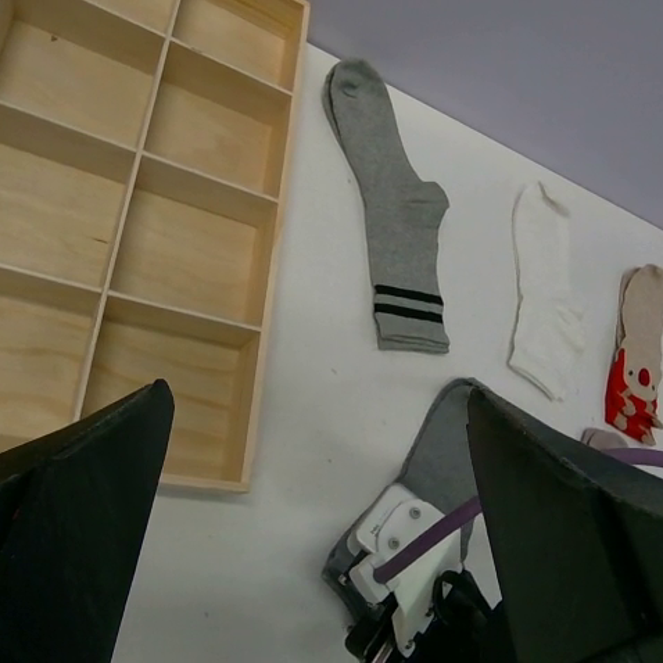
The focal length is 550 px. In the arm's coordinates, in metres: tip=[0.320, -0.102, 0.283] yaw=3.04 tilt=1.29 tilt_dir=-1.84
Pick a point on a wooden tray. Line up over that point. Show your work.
Wooden tray: pixel (89, 226)
Where the gripper would land: (130, 476)
Error right in the picture ≈ -0.056 m
Error up in the picture ≈ 0.174 m
Picture right, in the arm's axes = (cos(yaw), sin(yaw)) = (cos(3.04), sin(3.04)) = (-0.995, 0.101)
Picture up, in the arm's axes = (-sin(yaw), cos(yaw)) = (-0.101, -0.995)
Move = error right × picture right + error up × picture up = -0.056 × (-0.995, 0.101) + 0.174 × (-0.101, -0.995) = (0.038, -0.179) m
Target = tip + move = (0.320, -0.102) + (0.038, -0.179) = (0.358, -0.281) m
Length of the move = √(0.038² + (-0.179)²) = 0.183 m
Lined up to begin with (within 0.02 m)? 0.183 ≥ 0.02, so no
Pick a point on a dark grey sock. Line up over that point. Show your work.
Dark grey sock: pixel (407, 205)
Where the gripper would land: (130, 476)
Error right in the picture ≈ 0.223 m
Error up in the picture ≈ 0.279 m
Picture right, in the arm's axes = (cos(yaw), sin(yaw)) = (cos(3.04), sin(3.04)) = (-0.995, 0.101)
Picture up, in the arm's axes = (-sin(yaw), cos(yaw)) = (-0.101, -0.995)
Move = error right × picture right + error up × picture up = 0.223 × (-0.995, 0.101) + 0.279 × (-0.101, -0.995) = (-0.250, -0.255) m
Target = tip + move = (0.320, -0.102) + (-0.250, -0.255) = (0.070, -0.357) m
Length of the move = √((-0.250)² + (-0.255)²) = 0.357 m
Lined up to begin with (within 0.02 m)? 0.357 ≥ 0.02, so no
